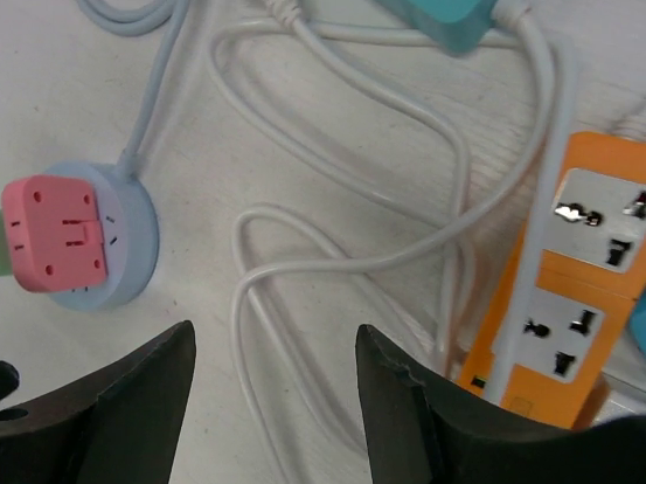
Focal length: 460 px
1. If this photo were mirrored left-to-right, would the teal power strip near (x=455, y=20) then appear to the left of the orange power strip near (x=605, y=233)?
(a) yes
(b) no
(b) no
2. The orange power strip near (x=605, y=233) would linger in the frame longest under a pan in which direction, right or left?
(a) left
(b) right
(b) right
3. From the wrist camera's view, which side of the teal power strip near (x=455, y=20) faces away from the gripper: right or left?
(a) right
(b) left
(a) right
